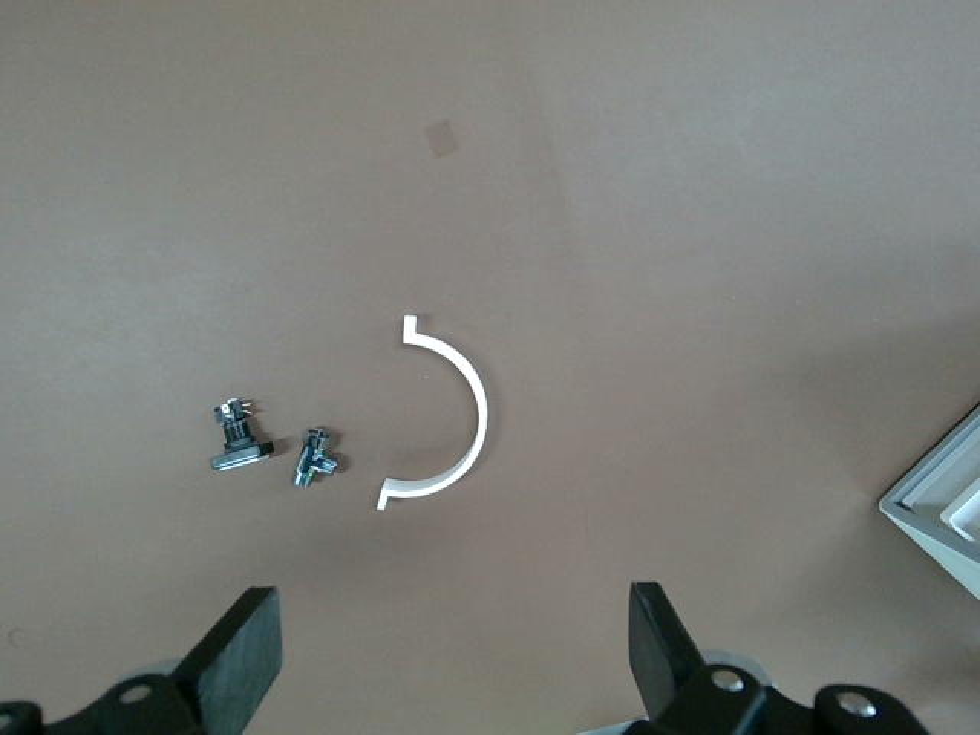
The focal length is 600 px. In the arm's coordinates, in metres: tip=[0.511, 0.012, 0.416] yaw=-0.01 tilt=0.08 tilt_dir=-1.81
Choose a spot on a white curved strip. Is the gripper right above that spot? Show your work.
White curved strip: at (395, 489)
Spot straight below the gripper: (492, 363)
Error right in the image ~ -0.100 m
Error up in the image ~ -0.125 m
Image right, in the arm's axes = (cos(yaw), sin(yaw)) = (cos(-0.01), sin(-0.01)) = (1.000, -0.010)
Image up, in the arm's axes = (-sin(yaw), cos(yaw)) = (0.010, 1.000)
Move = error right * image right + error up * image up = -0.100 * (1.000, -0.010) + (-0.125) * (0.010, 1.000) = (-0.101, -0.124) m
New position = tip + move = (0.511, 0.012) + (-0.101, -0.124) = (0.410, -0.112) m
Length of the move = sqrt((-0.101)**2 + (-0.124)**2) = 0.160 m
Lined up (within 0.02 m)? 0.160 >= 0.02, so no
